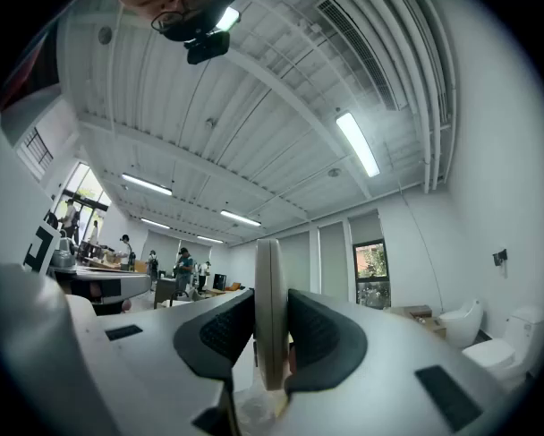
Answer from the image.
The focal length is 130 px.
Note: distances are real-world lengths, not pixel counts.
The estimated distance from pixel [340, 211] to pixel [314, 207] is seventy-three centimetres.
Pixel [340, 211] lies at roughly three hundred forty-nine centimetres from the camera.
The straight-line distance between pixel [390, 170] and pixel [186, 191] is four hundred seventy-six centimetres.
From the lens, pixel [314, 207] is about three hundred seventy-two centimetres away.
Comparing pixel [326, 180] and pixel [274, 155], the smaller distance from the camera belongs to pixel [274, 155].
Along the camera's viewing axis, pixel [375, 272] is two hundred fifty-three centimetres out.
